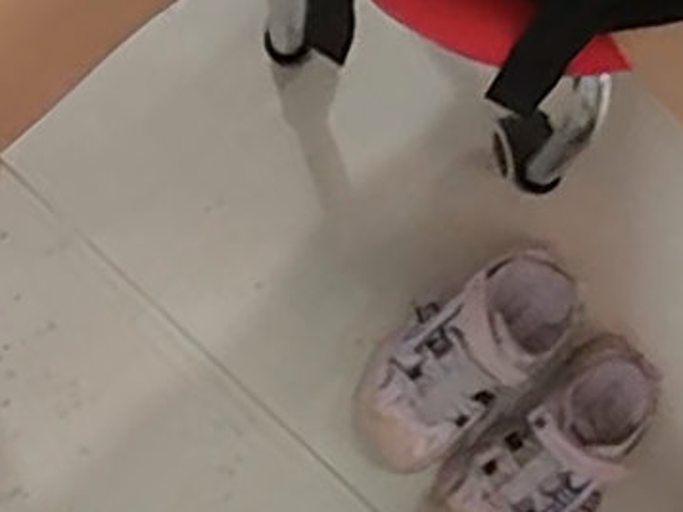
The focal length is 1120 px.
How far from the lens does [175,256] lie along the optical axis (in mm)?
892

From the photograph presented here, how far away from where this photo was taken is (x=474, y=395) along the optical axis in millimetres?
815

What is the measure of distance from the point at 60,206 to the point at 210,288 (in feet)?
0.439

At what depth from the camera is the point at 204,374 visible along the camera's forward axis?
87.6 centimetres

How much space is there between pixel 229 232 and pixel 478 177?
204 mm

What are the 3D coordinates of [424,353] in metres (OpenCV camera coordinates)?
(0.061, 0.071, 0.820)

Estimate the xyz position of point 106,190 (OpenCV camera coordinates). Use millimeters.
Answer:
(-186, -52, 890)

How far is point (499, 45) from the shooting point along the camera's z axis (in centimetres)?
59.9

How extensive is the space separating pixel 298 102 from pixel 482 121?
0.150 m

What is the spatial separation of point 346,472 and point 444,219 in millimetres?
210

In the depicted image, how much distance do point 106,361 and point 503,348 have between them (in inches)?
12.13

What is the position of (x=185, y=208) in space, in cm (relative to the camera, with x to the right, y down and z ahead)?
(-12.5, -3.8, 89.9)

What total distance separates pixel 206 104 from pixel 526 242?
0.279 meters

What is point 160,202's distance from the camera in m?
0.898

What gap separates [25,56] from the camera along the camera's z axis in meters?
0.437

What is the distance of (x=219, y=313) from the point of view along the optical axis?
887 mm

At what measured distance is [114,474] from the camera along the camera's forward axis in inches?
33.89

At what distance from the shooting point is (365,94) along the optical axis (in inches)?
35.67
